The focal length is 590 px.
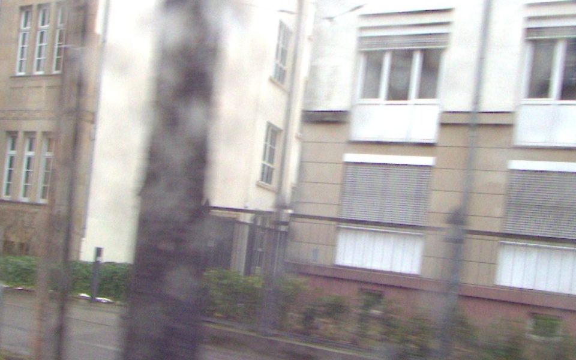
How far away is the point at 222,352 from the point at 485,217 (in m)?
7.29

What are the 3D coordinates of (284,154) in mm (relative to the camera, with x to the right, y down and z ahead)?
(-158, -987, 24903)

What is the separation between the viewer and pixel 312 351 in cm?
792

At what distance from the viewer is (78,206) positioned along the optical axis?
15.8 ft

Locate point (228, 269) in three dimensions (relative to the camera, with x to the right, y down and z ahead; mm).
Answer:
(-1103, 1612, 10916)

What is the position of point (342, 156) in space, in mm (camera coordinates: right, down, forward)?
(1310, -511, 14657)

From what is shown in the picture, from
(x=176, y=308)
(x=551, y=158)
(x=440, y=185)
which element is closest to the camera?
(x=176, y=308)

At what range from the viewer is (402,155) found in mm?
14055

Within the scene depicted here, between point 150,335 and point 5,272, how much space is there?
11626 millimetres

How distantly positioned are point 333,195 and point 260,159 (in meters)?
8.92

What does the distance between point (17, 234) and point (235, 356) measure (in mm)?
13146

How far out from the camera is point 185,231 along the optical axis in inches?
167

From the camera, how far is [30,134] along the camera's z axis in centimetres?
1952

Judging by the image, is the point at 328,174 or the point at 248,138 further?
the point at 248,138

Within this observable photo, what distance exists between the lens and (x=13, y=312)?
9.57 m

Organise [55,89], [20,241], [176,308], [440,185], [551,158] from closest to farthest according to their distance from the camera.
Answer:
[176,308] < [55,89] < [551,158] < [440,185] < [20,241]

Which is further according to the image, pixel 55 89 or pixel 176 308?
pixel 55 89

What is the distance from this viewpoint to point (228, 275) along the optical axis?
11.1 metres

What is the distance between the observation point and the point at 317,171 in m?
14.9

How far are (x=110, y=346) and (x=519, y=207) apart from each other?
9097mm

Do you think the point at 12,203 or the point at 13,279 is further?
the point at 12,203

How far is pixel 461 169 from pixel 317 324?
6.32m

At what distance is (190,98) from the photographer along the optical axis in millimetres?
4403
